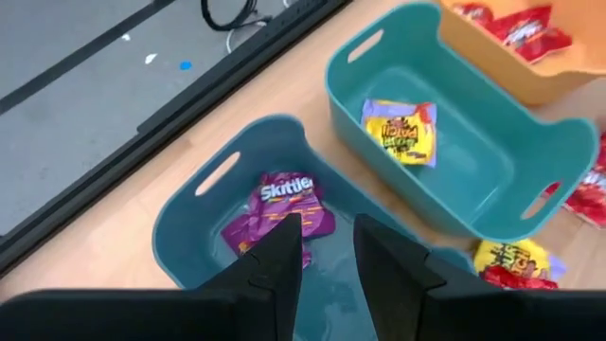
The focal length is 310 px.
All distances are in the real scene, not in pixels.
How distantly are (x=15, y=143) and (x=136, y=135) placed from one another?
54.58 inches

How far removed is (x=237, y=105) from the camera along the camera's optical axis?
332 mm

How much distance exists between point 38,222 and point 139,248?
93 millimetres

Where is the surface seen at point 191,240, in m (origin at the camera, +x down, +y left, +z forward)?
(0.055, 0.094, 0.252)

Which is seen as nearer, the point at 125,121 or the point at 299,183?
the point at 299,183

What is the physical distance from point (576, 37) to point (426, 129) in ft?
0.77

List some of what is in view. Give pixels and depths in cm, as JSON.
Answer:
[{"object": "purple candy packet", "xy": [277, 210], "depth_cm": 27.5}]

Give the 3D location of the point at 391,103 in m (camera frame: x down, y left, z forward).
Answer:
(-0.074, -0.090, 0.323)

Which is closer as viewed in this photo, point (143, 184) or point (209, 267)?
point (209, 267)

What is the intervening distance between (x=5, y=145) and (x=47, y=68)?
1.249 ft

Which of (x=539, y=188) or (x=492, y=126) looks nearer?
(x=539, y=188)

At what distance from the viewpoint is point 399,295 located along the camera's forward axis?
2.72 inches

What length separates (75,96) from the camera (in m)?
1.31

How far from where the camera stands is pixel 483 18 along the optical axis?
0.36 meters

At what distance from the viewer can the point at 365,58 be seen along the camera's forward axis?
30.0 centimetres

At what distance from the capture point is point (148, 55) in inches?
54.29

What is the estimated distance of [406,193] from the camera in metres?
0.27

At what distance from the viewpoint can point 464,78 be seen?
0.992 ft
